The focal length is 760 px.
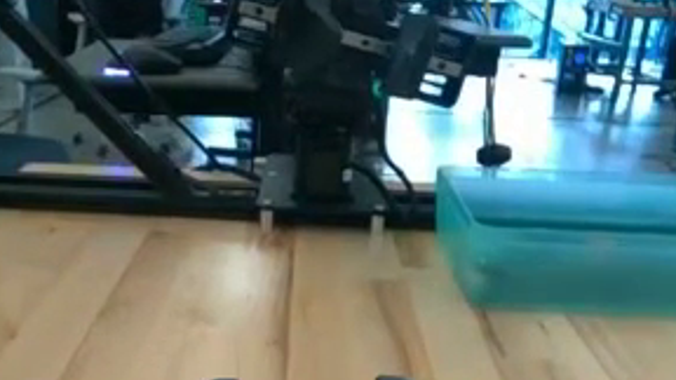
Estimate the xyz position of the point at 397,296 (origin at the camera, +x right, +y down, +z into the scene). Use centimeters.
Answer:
(4.5, 8.4, 60.1)

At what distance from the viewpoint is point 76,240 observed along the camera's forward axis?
2.194 feet

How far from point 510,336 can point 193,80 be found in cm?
80.3

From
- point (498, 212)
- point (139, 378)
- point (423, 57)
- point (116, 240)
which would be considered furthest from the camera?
point (498, 212)

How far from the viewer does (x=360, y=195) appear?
76.5 centimetres

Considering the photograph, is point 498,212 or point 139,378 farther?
point 498,212

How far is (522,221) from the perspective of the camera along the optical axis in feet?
2.490

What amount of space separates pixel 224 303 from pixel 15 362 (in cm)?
16.4

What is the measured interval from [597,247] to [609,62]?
4924 mm

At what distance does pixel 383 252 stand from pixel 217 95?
23.66 inches

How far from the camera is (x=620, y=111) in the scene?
537.2cm

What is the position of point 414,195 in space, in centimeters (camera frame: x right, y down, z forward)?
(7.4, 0.8, 78.3)

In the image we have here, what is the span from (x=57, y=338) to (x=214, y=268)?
0.170m

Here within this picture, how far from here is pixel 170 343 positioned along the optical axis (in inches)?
19.45

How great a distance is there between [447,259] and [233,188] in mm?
236

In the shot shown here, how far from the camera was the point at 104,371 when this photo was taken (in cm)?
44.9

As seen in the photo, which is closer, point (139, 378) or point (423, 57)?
point (139, 378)

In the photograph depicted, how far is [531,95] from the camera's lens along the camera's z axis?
5.424 metres

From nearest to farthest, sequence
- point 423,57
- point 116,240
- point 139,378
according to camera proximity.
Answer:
point 139,378, point 423,57, point 116,240

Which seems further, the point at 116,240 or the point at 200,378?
the point at 116,240

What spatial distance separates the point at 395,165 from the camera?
0.824 m

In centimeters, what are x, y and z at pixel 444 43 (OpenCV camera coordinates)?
(7.5, -10.5, 58.7)

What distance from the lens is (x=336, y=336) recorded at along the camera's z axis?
0.524 meters
